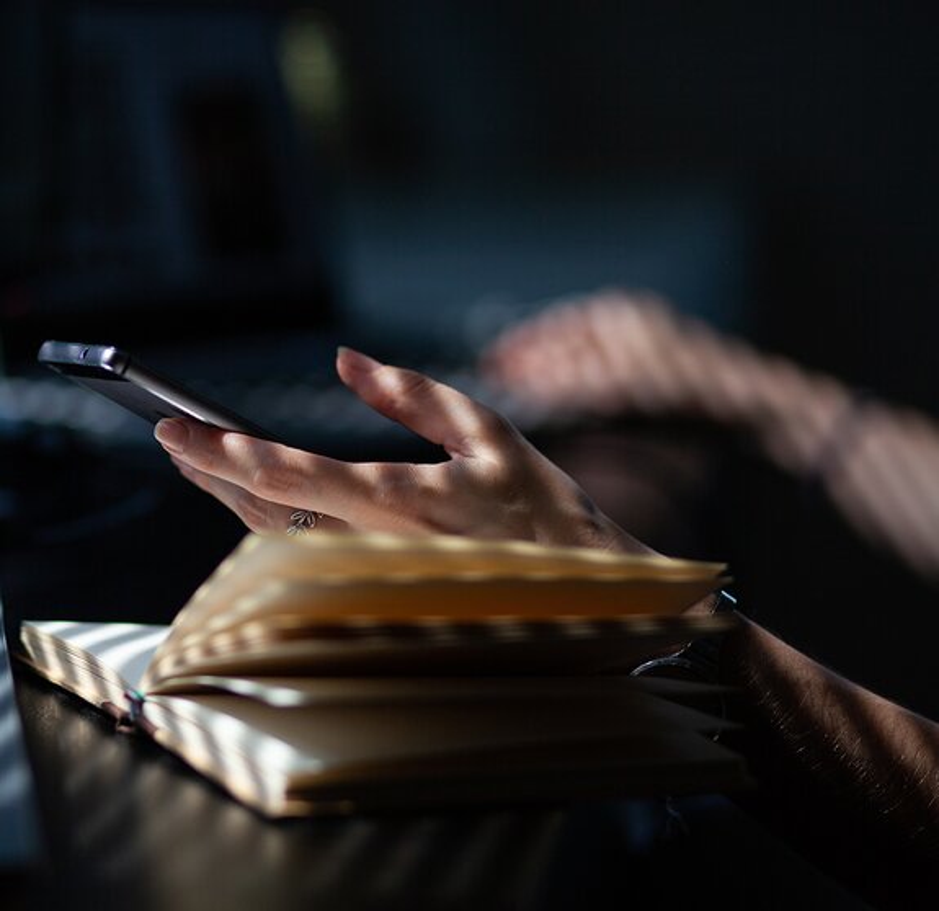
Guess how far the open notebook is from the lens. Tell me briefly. Depth: 51.2 cm.
